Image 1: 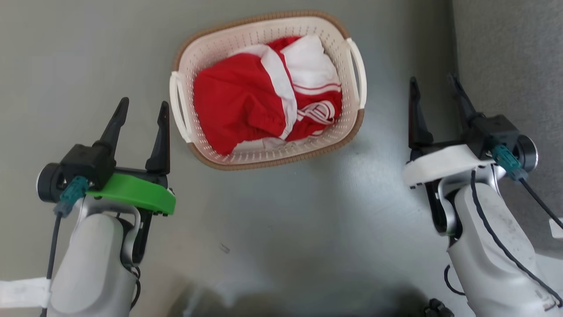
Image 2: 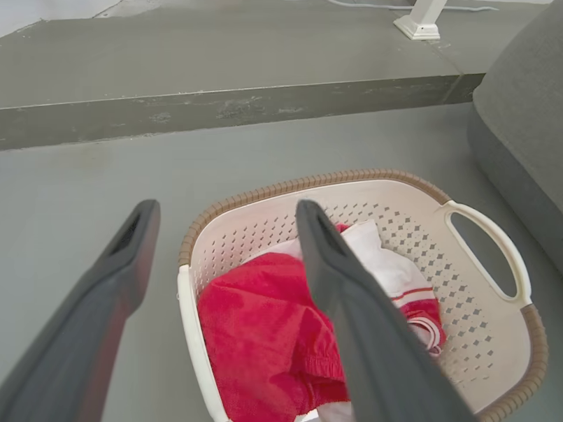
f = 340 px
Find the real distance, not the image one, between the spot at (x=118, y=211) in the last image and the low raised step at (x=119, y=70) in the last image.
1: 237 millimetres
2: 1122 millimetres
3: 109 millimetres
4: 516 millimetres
1: 237 millimetres
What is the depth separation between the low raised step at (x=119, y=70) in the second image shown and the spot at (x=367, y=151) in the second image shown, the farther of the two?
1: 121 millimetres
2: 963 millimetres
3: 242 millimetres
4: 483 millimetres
1: 121 millimetres
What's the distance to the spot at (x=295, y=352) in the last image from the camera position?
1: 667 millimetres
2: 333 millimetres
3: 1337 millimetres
2: 333 millimetres
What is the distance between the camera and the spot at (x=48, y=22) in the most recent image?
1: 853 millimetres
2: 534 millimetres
2: 534 millimetres
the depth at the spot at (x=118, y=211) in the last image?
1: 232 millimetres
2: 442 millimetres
2: 442 millimetres
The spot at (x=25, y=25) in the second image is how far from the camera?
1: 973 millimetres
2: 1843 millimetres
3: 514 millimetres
3: 514 millimetres
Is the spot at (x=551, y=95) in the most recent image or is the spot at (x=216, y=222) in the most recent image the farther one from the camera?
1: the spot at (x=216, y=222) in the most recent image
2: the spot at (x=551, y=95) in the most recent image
2: the spot at (x=551, y=95) in the most recent image
